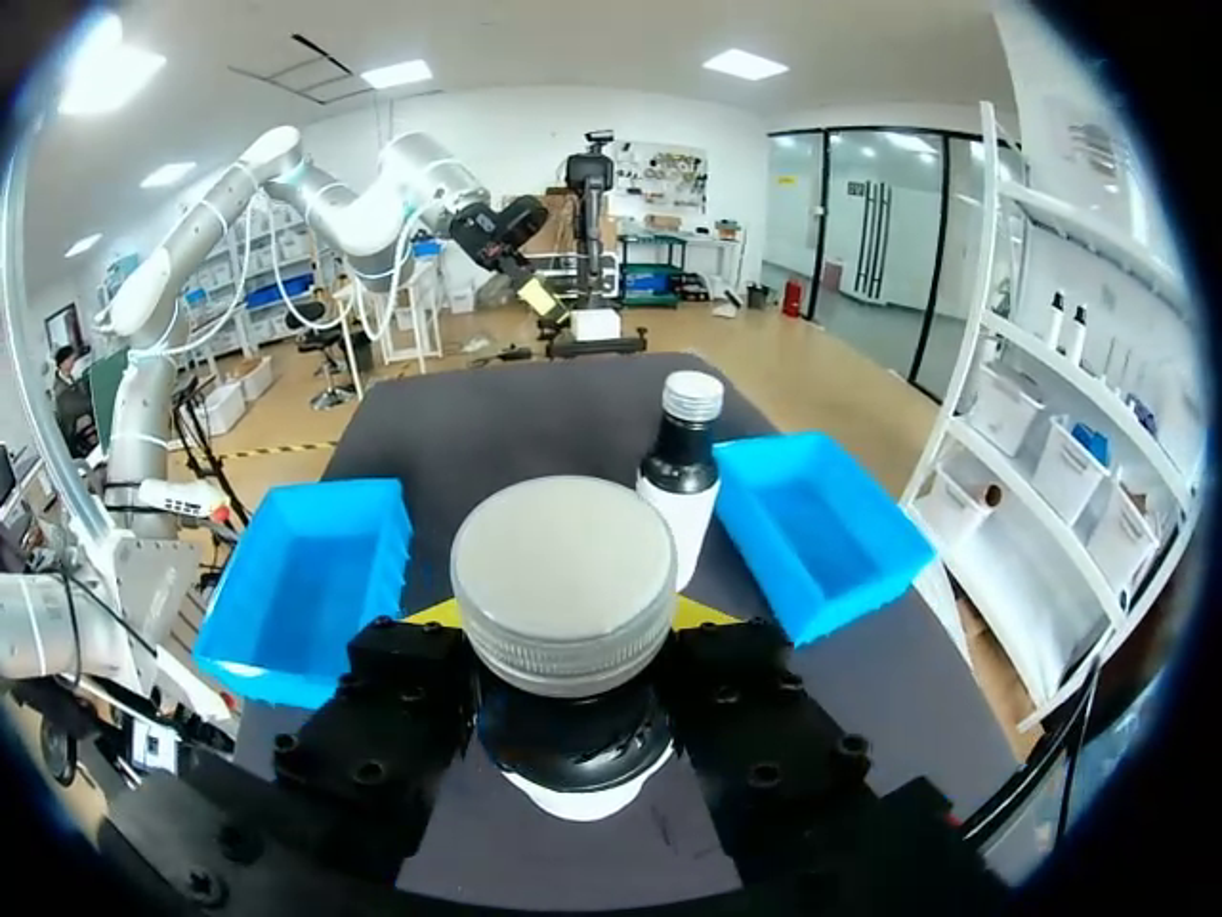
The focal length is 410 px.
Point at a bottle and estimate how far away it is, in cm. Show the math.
Position in the image: (676, 478)
Opposite edges: (641, 468), (718, 489)
Size in the image = √((718 − 641)² + (489 − 468)²) = 80 px
Actual size ≈ 6.0 cm
Distance = focal length × actual size ÷ size in the image = 410 × 6.0 ÷ 80 = 30.8 cm
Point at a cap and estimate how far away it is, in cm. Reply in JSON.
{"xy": [562, 562], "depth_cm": 7.9}
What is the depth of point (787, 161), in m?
3.363
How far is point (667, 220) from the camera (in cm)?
394.7
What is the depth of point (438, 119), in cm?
285.9
